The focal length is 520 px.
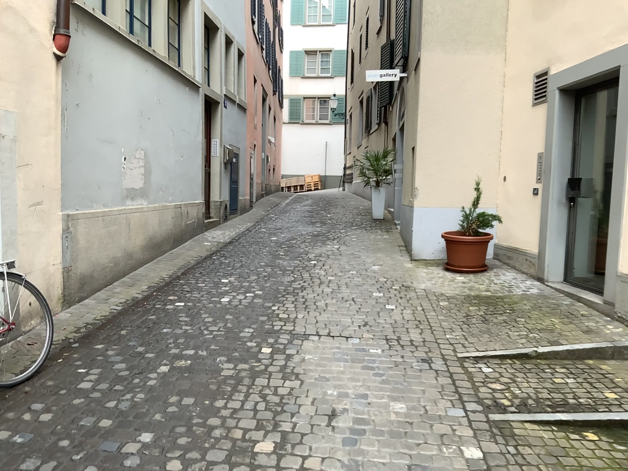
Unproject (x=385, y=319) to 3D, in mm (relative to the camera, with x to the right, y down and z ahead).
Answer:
(668, 729, 4590)

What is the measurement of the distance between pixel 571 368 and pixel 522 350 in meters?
0.34

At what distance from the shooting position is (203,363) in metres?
3.59

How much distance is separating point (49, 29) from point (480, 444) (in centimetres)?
415

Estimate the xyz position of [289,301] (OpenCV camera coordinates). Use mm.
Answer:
(-185, 629, 4992)

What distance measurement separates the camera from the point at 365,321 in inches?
177

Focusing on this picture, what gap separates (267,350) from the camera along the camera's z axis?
3811mm

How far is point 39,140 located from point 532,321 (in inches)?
172

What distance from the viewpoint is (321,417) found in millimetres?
2879

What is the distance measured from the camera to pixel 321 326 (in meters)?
4.35

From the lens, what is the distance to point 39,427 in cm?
267

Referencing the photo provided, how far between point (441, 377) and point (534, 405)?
58cm

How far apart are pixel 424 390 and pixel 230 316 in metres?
1.93

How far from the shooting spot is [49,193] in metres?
4.14

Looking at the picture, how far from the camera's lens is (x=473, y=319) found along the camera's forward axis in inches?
184

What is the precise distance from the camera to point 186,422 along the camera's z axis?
2799mm

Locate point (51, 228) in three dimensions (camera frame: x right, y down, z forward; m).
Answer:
(-2.06, -0.06, 4.19)

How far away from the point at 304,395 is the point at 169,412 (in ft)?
2.57

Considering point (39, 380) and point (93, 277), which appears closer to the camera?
point (39, 380)
